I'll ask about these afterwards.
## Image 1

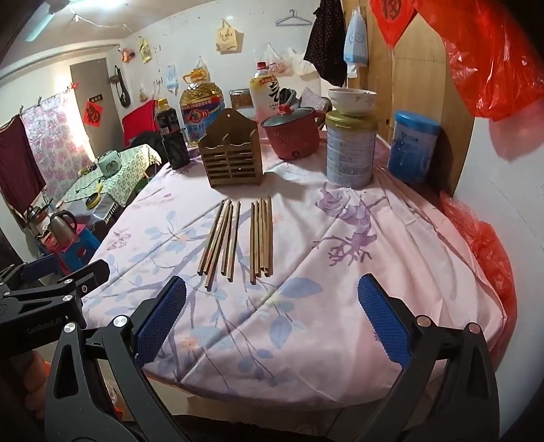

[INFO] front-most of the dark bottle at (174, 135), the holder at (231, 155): holder
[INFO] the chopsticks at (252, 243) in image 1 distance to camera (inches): 15.1
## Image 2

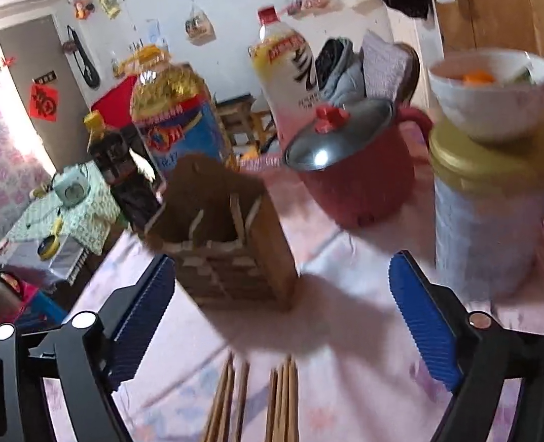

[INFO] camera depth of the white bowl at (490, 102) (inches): 6.6
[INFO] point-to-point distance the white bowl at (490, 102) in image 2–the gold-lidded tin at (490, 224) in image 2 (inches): 4.1
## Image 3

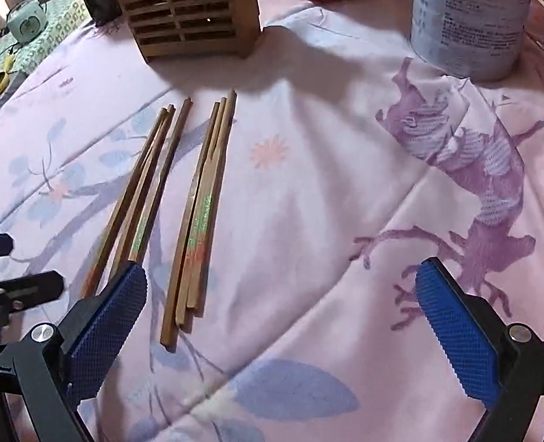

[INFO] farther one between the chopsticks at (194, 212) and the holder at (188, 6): holder
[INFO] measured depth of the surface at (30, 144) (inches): 12.6
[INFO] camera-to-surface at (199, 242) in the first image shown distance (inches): 15.8
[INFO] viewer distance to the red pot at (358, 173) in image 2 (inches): 14.1
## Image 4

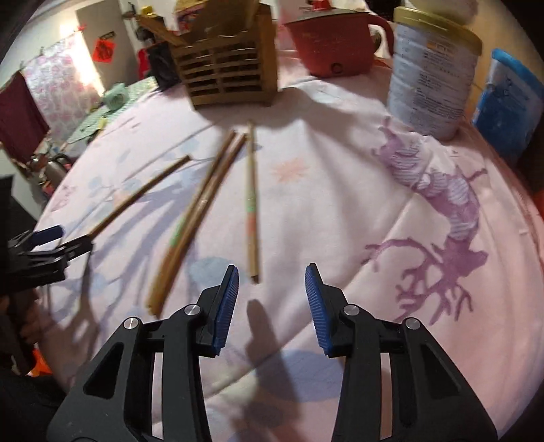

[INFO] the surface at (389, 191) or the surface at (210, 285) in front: surface at (210, 285)
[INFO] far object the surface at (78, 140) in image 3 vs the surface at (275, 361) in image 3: surface at (78, 140) in image 3
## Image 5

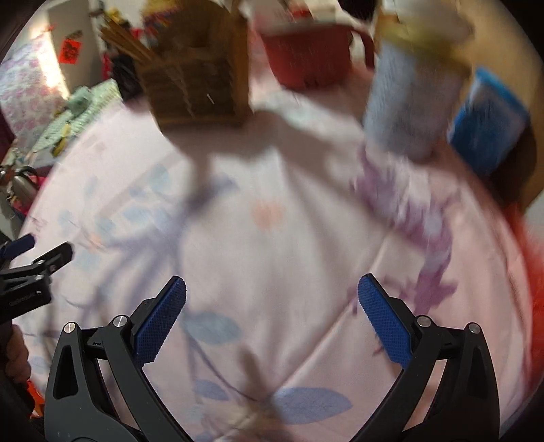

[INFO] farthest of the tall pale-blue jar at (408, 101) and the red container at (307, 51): red container
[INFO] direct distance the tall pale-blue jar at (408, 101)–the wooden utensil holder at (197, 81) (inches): 10.2
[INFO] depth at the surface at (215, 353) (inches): 5.0
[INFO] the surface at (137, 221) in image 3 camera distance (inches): 9.5
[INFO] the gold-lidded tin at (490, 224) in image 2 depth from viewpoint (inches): 8.5
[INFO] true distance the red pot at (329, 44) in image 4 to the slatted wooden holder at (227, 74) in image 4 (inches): 7.1
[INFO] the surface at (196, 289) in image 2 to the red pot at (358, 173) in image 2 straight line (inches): 9.9
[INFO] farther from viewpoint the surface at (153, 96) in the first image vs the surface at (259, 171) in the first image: surface at (153, 96) in the first image
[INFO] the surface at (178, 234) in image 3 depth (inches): 9.0
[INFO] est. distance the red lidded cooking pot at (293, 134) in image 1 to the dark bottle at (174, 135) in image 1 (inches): 16.4
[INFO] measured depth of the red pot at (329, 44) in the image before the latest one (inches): 9.7
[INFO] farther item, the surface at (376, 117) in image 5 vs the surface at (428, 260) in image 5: surface at (376, 117) in image 5
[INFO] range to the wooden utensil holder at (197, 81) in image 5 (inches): 8.2
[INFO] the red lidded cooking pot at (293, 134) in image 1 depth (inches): 21.9
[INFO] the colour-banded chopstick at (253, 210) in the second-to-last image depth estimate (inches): 6.8
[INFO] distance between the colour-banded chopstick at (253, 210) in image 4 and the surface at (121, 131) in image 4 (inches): 14.9
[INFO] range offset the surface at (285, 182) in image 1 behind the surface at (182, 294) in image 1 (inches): 17.0
